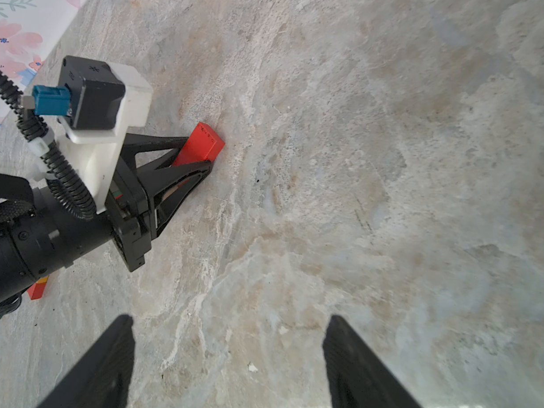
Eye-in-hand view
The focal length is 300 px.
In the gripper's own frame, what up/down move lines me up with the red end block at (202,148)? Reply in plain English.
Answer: The TCP, moving up or down in the gripper's own frame to center on the red end block at (202,148), needs to go 2.9 centimetres down.
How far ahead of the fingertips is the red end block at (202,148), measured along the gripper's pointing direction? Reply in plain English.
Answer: The red end block at (202,148) is 19.8 centimetres ahead.
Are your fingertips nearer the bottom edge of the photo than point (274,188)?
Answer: Yes.
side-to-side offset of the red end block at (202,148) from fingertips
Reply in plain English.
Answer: Maybe 3.1 centimetres left.
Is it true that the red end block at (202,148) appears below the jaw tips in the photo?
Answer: No.
